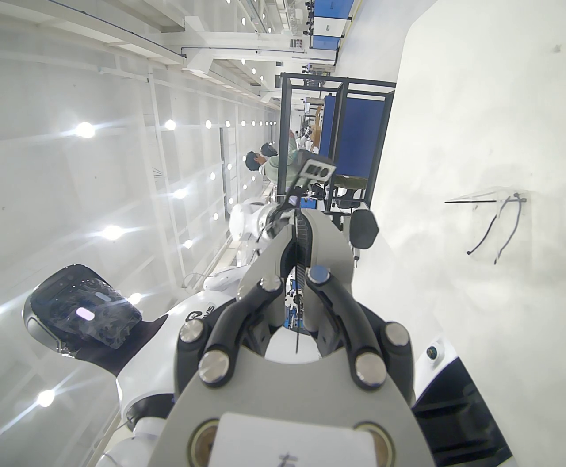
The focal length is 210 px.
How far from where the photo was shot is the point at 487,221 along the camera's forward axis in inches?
11.18

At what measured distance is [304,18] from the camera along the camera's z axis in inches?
207.13

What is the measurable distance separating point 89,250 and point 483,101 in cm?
420.6

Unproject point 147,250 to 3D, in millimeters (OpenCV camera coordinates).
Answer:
(-2675, 479, 3898)

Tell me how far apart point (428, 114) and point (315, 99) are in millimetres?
5910

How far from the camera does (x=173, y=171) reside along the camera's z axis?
4.379 m

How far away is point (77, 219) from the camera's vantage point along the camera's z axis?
8.989 feet

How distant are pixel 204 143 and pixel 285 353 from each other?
227.11 inches

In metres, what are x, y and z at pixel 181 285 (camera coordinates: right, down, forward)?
(-2.468, 1.407, 4.776)

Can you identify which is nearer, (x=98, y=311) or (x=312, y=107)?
(x=98, y=311)

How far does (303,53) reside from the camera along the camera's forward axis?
4.875 m

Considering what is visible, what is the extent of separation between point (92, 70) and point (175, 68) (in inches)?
75.91

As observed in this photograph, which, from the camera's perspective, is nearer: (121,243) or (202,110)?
(121,243)

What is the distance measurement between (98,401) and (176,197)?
148.72 inches

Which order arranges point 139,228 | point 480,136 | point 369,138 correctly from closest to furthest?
1. point 480,136
2. point 369,138
3. point 139,228

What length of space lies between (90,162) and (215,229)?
3427mm

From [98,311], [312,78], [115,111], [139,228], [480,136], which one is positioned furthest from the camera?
[139,228]

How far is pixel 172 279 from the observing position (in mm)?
4480

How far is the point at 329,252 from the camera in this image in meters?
0.102

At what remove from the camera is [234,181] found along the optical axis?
21.443 feet

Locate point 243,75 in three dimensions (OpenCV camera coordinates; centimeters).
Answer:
(-134.3, -445.8, 613.7)

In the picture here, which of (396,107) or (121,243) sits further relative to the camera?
(121,243)

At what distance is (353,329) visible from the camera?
68 millimetres
